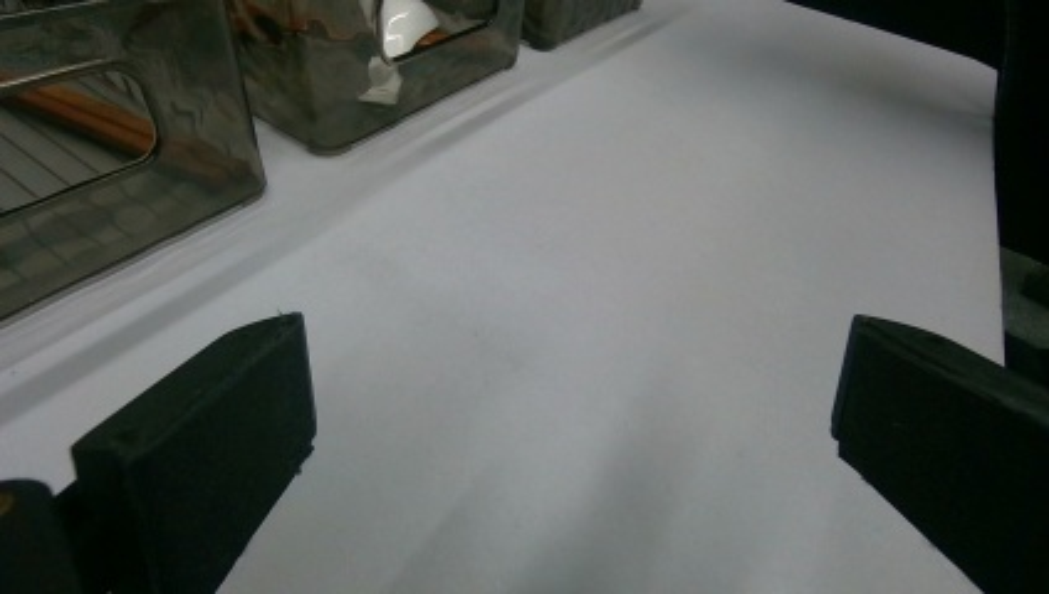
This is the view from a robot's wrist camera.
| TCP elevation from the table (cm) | 5.4 |
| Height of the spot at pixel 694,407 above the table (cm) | 0.0 |
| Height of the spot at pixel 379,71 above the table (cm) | 3.0 |
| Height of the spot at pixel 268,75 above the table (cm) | 2.7 |
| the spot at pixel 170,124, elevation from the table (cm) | 4.1 |
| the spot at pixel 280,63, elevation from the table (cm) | 3.6 |
